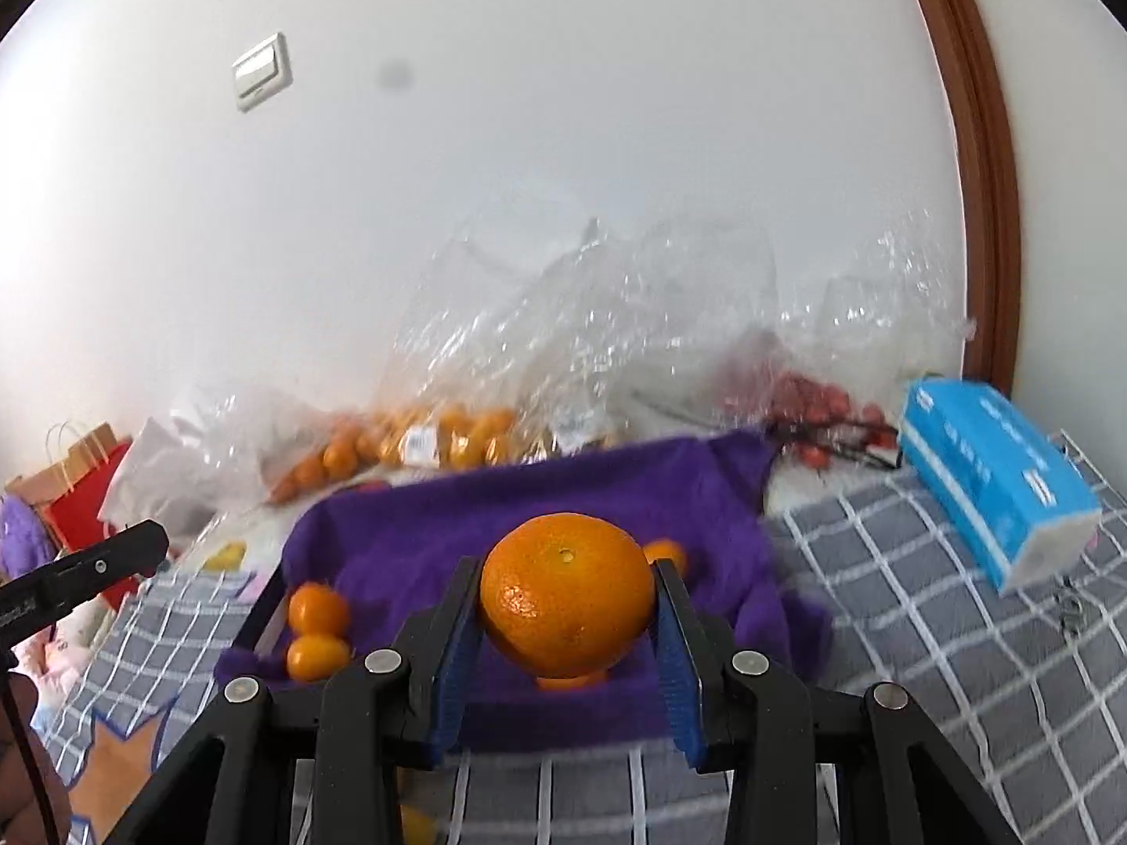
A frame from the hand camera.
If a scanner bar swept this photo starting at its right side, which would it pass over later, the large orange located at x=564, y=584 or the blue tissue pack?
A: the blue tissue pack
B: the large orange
B
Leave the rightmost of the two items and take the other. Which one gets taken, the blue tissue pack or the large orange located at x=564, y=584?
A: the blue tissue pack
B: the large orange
B
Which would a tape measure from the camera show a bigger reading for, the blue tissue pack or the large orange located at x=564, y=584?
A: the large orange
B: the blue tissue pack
B
